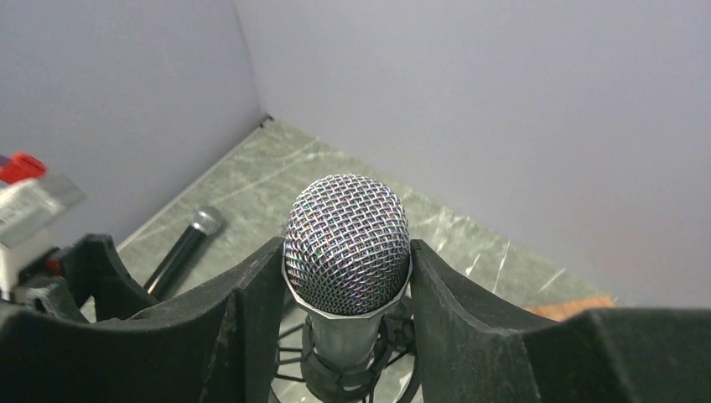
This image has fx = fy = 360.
Measured across, the grey microphone seen at [346, 270] comes to 4 centimeters.
